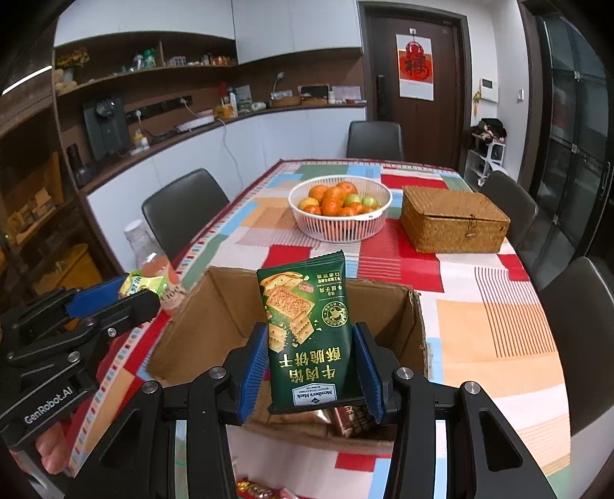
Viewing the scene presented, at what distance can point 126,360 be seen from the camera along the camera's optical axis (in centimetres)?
31.5

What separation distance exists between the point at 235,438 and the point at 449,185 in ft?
3.237

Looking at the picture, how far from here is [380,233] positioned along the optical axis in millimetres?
543

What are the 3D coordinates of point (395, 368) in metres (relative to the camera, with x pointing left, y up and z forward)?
(-0.033, -0.040, 0.081)

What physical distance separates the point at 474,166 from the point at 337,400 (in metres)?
2.307

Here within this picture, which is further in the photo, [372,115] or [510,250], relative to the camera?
[372,115]

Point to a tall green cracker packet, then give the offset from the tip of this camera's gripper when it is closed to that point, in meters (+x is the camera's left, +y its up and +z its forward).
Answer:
(309, 330), offset (0.002, 0.004, -0.015)

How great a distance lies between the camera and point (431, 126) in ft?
5.798

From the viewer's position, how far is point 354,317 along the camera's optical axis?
0.836 ft

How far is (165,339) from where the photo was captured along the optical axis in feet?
0.620

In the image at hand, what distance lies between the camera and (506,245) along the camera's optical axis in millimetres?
463

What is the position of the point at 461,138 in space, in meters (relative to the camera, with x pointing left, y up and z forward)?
(-1.400, 1.165, 1.635)

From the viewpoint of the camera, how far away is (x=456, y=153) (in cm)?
181.1

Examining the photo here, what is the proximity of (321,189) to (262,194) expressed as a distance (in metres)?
0.263

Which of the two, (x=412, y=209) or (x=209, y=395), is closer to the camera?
(x=209, y=395)

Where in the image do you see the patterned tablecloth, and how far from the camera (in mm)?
(499,319), 317 mm

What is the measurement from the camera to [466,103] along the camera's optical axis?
136.7 cm

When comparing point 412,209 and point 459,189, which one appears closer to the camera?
point 412,209

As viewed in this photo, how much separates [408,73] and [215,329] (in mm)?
2401
